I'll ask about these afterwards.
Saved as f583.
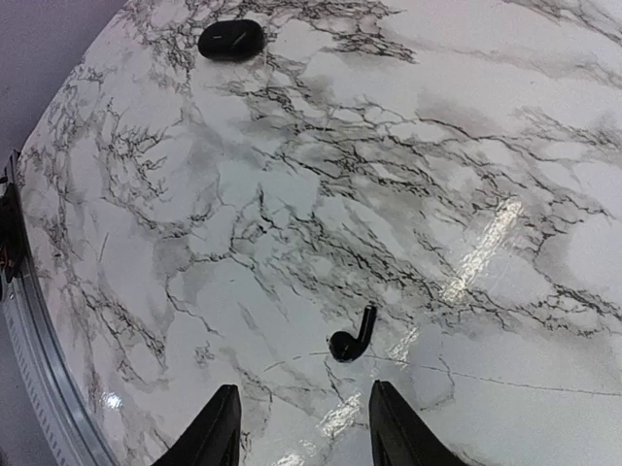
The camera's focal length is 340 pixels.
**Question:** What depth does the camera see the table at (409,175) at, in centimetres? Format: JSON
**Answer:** {"result_cm": 17.8}

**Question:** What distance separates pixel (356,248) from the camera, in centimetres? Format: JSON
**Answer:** {"result_cm": 18.0}

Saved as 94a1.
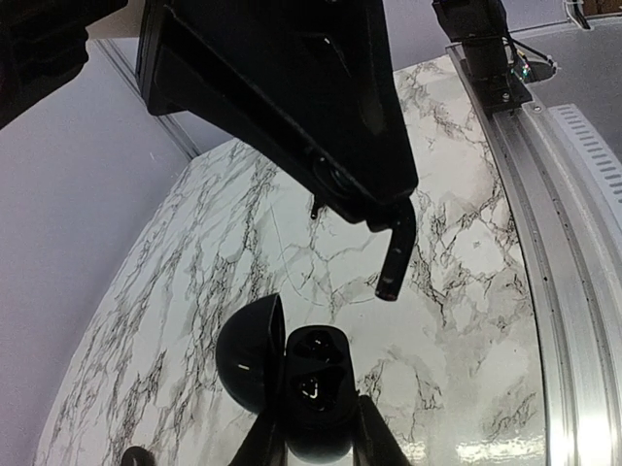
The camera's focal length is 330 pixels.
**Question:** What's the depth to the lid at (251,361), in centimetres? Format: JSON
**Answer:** {"result_cm": 8.1}

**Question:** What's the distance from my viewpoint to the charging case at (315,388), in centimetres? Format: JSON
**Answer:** {"result_cm": 8.4}

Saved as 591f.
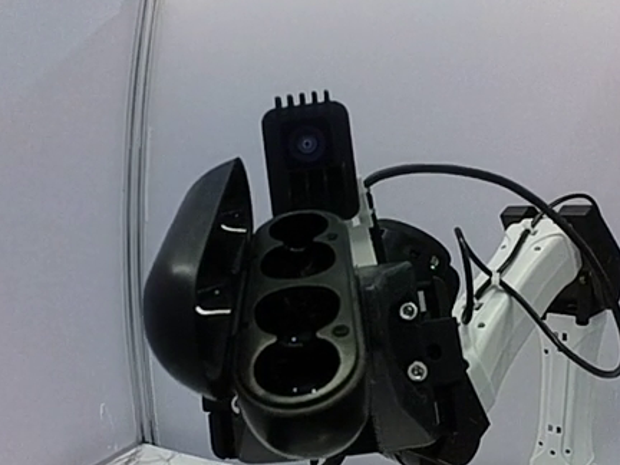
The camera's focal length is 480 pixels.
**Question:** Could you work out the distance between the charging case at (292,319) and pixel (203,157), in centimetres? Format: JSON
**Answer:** {"result_cm": 82.1}

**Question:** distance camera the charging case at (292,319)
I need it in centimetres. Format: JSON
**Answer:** {"result_cm": 10.3}

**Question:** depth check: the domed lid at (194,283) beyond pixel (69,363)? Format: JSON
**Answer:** {"result": false}

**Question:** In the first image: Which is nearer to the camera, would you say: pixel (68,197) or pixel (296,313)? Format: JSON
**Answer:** {"result": "pixel (296,313)"}

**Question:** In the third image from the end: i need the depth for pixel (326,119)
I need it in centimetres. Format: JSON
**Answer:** {"result_cm": 20.8}

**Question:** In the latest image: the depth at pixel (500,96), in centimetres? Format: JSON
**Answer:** {"result_cm": 68.4}

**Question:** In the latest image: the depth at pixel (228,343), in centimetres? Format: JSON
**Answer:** {"result_cm": 9.1}

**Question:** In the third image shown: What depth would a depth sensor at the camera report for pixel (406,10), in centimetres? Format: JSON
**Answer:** {"result_cm": 73.7}

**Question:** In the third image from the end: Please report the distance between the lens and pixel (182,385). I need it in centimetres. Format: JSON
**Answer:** {"result_cm": 20.0}

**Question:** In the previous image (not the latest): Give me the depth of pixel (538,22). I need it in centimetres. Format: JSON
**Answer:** {"result_cm": 44.9}

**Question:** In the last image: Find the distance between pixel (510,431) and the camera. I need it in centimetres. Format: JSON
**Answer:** {"result_cm": 68.0}

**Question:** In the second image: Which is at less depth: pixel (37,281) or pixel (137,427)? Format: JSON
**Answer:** {"result": "pixel (137,427)"}

